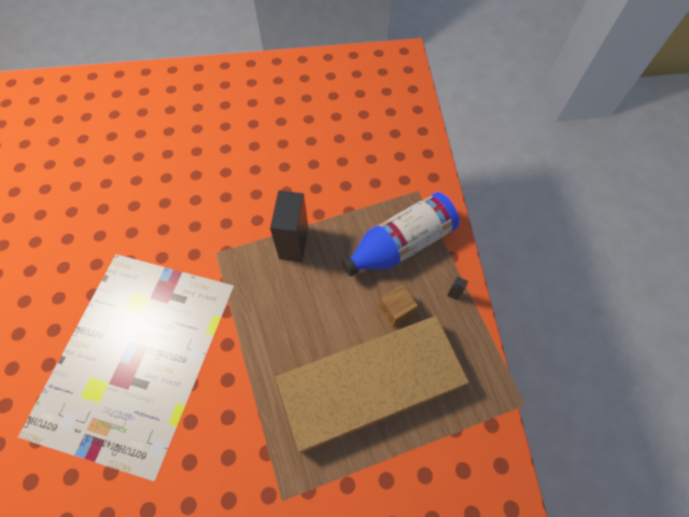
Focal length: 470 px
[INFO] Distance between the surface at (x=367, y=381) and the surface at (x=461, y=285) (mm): 199 millimetres
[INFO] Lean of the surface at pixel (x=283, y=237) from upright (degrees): 0 deg
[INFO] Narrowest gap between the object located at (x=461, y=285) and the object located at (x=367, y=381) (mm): 53 millimetres
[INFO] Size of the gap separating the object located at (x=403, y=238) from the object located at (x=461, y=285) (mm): 73 millimetres
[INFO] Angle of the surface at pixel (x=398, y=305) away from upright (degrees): 90 deg
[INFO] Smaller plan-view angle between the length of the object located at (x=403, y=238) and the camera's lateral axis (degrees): 33 deg
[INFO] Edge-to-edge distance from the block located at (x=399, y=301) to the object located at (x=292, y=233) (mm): 146 millimetres
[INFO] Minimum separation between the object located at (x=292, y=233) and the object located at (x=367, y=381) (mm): 172 millimetres
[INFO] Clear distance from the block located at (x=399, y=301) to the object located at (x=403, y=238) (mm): 36 millimetres
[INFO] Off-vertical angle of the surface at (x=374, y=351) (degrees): 90 deg
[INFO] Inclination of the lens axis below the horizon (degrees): 65 deg
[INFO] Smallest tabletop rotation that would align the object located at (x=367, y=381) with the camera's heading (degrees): 69 deg
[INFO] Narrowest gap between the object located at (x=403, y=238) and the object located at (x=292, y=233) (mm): 66 millimetres
